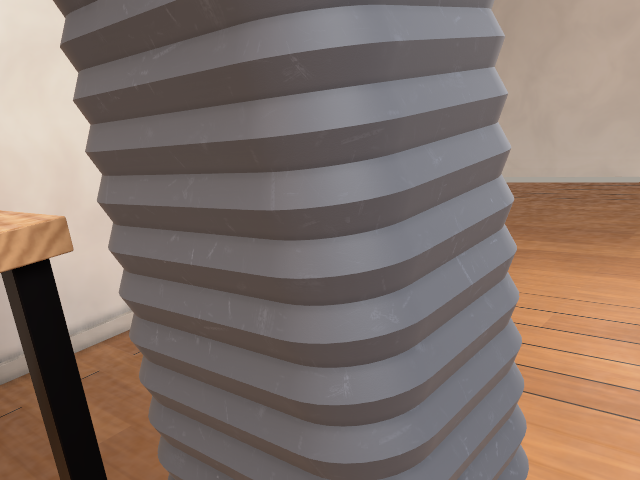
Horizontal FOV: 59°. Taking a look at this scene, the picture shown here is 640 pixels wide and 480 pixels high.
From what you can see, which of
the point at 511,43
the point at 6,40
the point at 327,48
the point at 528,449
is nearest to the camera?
the point at 327,48

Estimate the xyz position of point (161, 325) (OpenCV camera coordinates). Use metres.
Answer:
(-0.160, 0.086, 0.574)

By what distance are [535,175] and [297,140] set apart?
4537 mm

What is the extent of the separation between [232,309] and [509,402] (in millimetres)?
301

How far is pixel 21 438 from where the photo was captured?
1704mm

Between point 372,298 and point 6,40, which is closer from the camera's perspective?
point 372,298

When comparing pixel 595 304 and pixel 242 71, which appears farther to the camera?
pixel 595 304

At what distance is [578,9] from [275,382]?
4.382 metres

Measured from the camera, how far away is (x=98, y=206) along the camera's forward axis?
2364 mm

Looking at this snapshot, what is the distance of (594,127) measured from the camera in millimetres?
4164

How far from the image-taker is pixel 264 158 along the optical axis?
1.316 feet

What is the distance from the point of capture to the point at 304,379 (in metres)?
0.442

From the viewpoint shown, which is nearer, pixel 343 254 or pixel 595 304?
pixel 343 254

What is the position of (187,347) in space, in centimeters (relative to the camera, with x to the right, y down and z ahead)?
(-12.6, 10.2, 54.2)

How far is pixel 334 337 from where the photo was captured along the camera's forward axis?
416 millimetres

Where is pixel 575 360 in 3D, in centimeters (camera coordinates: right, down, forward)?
(76.8, 36.2, 171.1)

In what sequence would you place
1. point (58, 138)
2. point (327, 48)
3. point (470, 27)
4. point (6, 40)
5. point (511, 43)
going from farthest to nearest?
point (511, 43), point (58, 138), point (6, 40), point (470, 27), point (327, 48)

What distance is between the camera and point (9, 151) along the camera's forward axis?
2095mm

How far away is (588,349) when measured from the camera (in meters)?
1.765

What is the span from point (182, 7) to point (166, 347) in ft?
1.047

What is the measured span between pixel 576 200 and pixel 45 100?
10.067ft

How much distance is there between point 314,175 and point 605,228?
2972 mm

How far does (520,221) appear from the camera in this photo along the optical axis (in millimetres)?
3323
